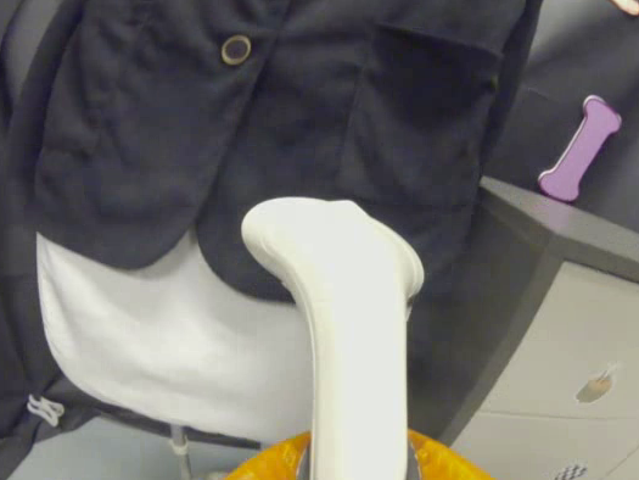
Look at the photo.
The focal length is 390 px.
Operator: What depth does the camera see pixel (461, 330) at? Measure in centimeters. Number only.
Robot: 29.1
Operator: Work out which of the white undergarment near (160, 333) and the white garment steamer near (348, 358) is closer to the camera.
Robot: white garment steamer
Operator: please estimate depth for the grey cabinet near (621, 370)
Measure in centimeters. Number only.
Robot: 24.0
